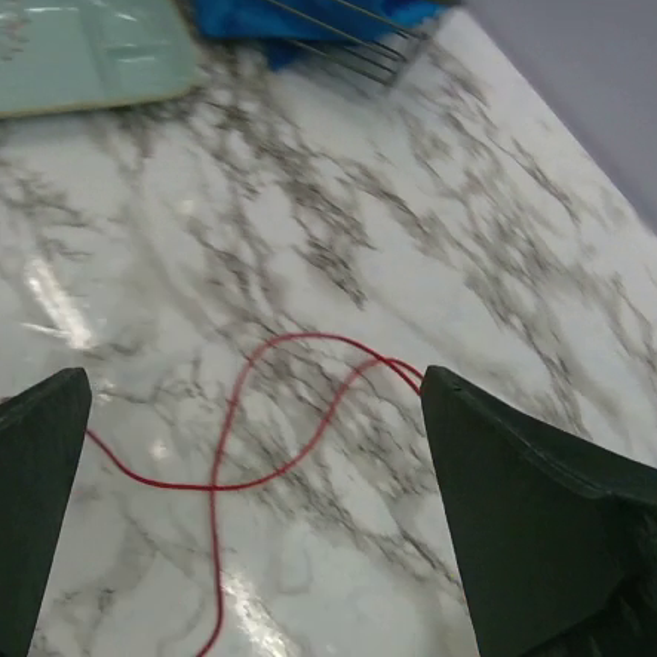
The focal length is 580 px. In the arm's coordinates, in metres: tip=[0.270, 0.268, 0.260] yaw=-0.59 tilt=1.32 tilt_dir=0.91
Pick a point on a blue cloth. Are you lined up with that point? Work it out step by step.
Blue cloth: pixel (229, 11)
Going straight down, the gripper lands at: (166, 499)
Offset right in the picture ≈ 0.021 m
Offset up in the picture ≈ 0.388 m
Picture right, in the arm's axes = (cos(yaw), sin(yaw)) = (cos(-0.59), sin(-0.59)) = (0.831, -0.556)
Picture up, in the arm's axes = (-sin(yaw), cos(yaw)) = (0.556, 0.831)
Move = offset right * picture right + offset up * picture up = 0.021 * (0.831, -0.556) + 0.388 * (0.556, 0.831) = (0.233, 0.311) m
Goal = tip + move = (0.270, 0.268) + (0.233, 0.311) = (0.503, 0.579) m
Distance to move = sqrt(0.233^2 + 0.311^2) = 0.389 m
Lined up (within 0.02 m)? 0.389 >= 0.02, so no
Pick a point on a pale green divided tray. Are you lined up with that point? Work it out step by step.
Pale green divided tray: pixel (33, 45)
Going straight down, the gripper lands at: (166, 499)
Offset right in the picture ≈ -0.131 m
Offset up in the picture ≈ 0.343 m
Picture right, in the arm's axes = (cos(yaw), sin(yaw)) = (cos(-0.59), sin(-0.59)) = (0.831, -0.556)
Picture up, in the arm's axes = (-sin(yaw), cos(yaw)) = (0.556, 0.831)
Move = offset right * picture right + offset up * picture up = -0.131 * (0.831, -0.556) + 0.343 * (0.556, 0.831) = (0.082, 0.358) m
Goal = tip + move = (0.270, 0.268) + (0.082, 0.358) = (0.352, 0.626) m
Distance to move = sqrt(0.082^2 + 0.358^2) = 0.367 m
Lined up (within 0.02 m)? 0.367 >= 0.02, so no
